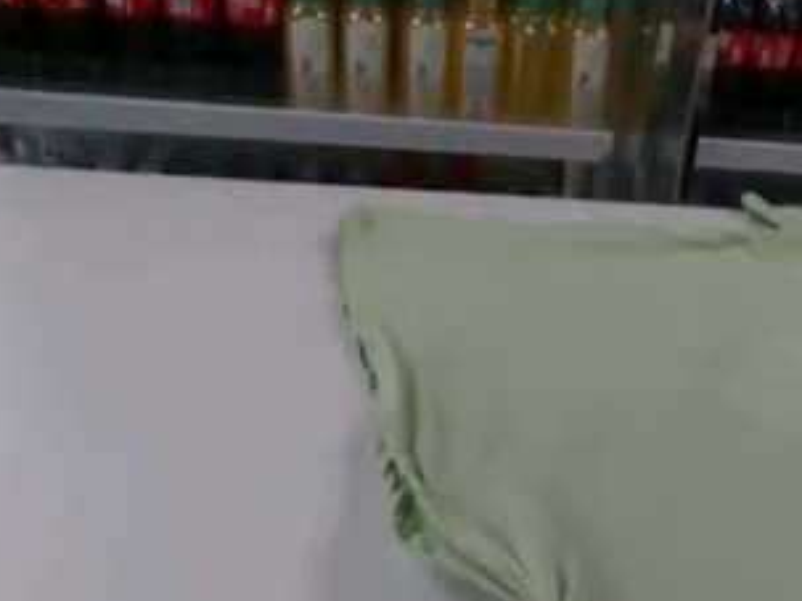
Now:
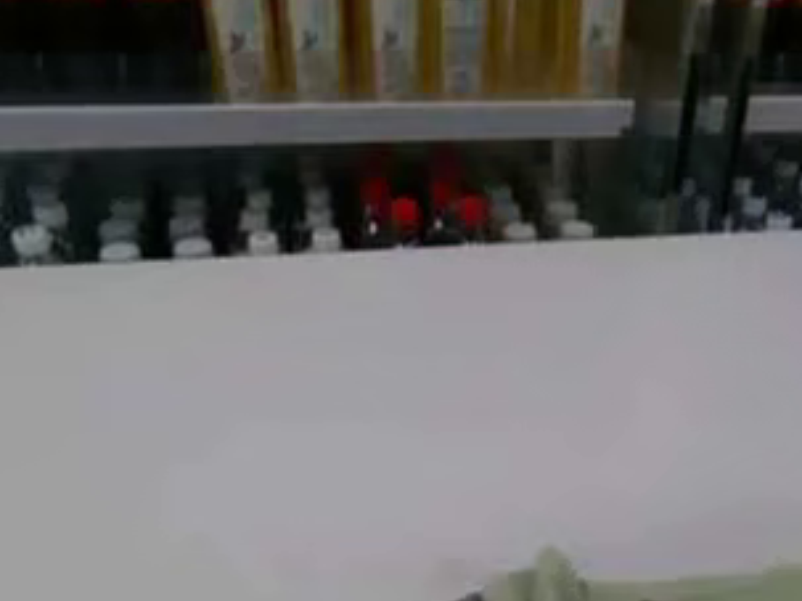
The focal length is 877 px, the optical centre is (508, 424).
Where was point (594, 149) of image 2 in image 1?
[584, 172]
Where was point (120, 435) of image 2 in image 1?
[182, 241]
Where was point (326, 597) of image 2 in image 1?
[274, 307]
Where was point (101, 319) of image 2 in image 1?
[181, 194]
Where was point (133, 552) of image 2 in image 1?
[180, 282]
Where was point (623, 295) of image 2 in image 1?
[505, 216]
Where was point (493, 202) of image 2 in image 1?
hidden
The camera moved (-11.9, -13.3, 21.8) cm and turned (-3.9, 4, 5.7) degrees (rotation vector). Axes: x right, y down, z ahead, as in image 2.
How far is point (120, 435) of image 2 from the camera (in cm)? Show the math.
Same point in image 1: (182, 241)
Lens distortion: small
Corrected for the turn = (182, 241) rotated by (3.9, -4, -5.7) degrees = (84, 209)
Parallax in y = 209 - 435 = -226 px
Pixels from centre = 209 - 424 = -215 px
Depth = (focal length * move down - pixels from centre * move ahead) / parallax = (877 * (-13.3) - (-215) * 21.8) / (-226) = (-11664.1 - (-4687)) / (-226) = -6977.1 / (-226) = 30.9 cm
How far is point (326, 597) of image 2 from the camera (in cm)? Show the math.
Same point in image 1: (274, 307)
Lens distortion: small
Corrected for the turn = (274, 307) rotated by (3.9, -4, -5.7) degrees = (190, 270)
Parallax in y = 270 - 597 = -327 px
Pixels from centre = 270 - 424 = -154 px
Depth = (focal length * move down - pixels from centre * move ahead) / parallax = (877 * (-13.3) - (-154) * 21.8) / (-327) = (-11664.1 - (-3357.2)) / (-327) = -8306.9 / (-327) = 25.4 cm
